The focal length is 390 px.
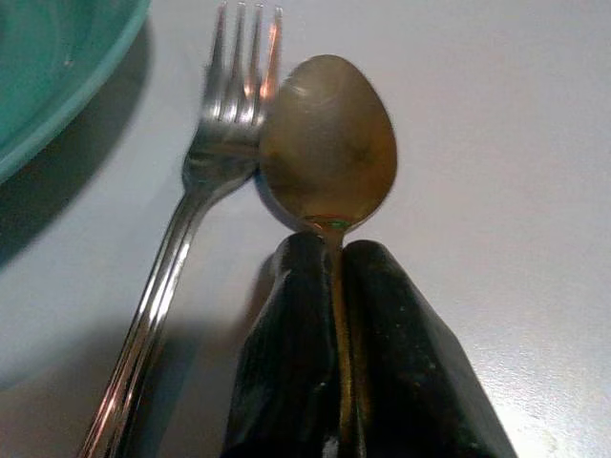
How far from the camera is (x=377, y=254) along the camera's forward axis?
88 mm

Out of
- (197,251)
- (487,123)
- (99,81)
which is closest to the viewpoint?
(99,81)

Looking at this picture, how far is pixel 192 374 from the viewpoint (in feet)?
0.301

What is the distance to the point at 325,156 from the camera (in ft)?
0.372

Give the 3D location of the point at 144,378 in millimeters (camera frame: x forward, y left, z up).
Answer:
(89, 37, -35)

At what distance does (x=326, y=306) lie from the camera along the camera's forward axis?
6.8 cm

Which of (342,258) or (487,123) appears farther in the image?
(487,123)

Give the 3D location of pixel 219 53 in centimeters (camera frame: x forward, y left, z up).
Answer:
(12.4, 2.8, 5.5)

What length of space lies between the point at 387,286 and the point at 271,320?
0.075 feet

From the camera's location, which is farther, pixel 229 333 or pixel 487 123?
pixel 487 123

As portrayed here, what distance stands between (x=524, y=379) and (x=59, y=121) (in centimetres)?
12.2

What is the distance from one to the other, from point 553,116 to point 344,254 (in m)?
0.096

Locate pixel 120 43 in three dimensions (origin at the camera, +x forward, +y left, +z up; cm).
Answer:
(8.7, 4.2, 4.1)

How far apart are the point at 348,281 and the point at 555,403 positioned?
0.207ft

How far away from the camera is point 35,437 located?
8.5cm

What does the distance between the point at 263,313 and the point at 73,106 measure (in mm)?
56

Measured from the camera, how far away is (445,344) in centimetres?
6.2

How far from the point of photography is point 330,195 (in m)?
0.112

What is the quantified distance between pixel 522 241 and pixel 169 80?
122 mm

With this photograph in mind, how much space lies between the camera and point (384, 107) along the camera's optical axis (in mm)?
123

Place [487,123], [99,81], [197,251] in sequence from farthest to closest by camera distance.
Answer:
[487,123] → [197,251] → [99,81]

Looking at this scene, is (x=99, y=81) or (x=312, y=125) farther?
(x=312, y=125)

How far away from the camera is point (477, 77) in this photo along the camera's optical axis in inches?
5.45
